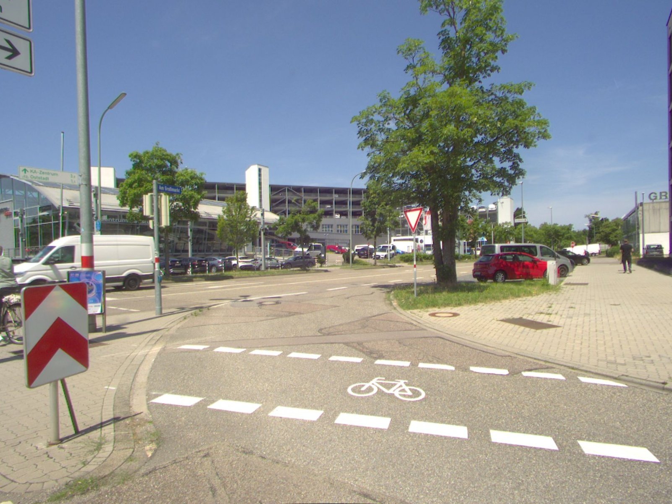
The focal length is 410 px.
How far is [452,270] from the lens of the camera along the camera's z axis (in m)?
15.4

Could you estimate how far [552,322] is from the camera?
29.7ft

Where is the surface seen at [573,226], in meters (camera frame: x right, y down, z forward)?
(39.26, -4.07, 69.09)

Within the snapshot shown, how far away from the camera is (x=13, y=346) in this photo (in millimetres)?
7126

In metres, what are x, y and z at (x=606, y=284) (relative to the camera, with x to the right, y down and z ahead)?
(11.41, 1.31, 17.59)

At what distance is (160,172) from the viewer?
24886 millimetres

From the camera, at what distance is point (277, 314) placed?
11.1 metres

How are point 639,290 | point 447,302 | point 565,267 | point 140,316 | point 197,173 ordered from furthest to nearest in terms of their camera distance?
point 197,173 > point 565,267 > point 639,290 > point 447,302 > point 140,316

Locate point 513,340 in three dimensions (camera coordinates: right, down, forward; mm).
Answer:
(3292, 1581, 7668)

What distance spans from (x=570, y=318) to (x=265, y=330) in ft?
22.7

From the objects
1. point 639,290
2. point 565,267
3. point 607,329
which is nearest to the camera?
point 607,329

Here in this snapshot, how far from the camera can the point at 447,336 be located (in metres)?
8.25

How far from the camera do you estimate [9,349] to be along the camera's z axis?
6902mm

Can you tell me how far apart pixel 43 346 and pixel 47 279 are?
12.1m

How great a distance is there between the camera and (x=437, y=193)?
44.1 feet

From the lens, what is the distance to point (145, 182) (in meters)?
22.6

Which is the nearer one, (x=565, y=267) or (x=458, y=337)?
(x=458, y=337)

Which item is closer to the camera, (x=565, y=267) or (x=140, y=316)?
(x=140, y=316)

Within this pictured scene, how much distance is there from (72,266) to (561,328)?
59.7 feet

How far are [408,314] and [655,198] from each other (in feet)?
209

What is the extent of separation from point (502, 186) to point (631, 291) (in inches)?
219

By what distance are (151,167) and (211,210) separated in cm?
3600

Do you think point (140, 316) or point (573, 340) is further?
point (140, 316)
